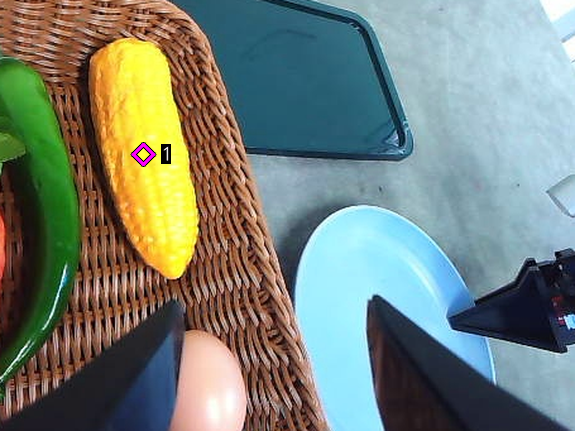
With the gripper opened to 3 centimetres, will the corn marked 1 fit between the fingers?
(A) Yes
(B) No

B

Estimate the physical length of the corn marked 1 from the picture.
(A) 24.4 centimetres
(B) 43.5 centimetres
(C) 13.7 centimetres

C

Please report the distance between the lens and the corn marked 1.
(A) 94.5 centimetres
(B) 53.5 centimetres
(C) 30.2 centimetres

C

